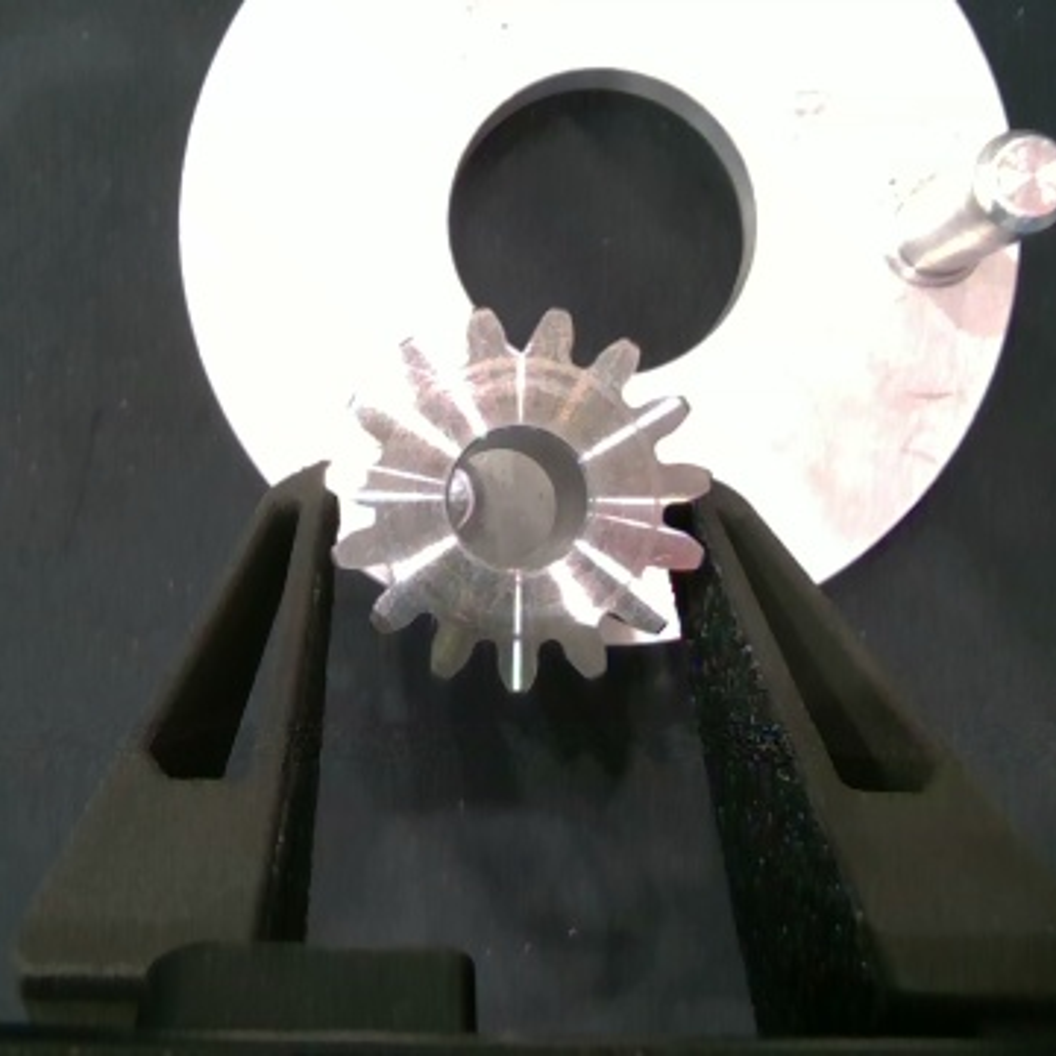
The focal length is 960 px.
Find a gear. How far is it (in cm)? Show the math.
Location: (520, 488)
Opposite edges: (501, 671), (552, 311)
Size in pixels = √((552 - 501)² + (671 - 311)²) = 364 px
Real size ≈ 4.1 cm
Distance = focal length × real size / size in pixels = 960 × 4.1 / 364 = 10.8 cm
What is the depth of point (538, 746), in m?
0.163
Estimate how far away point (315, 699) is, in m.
0.095
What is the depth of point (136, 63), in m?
0.160
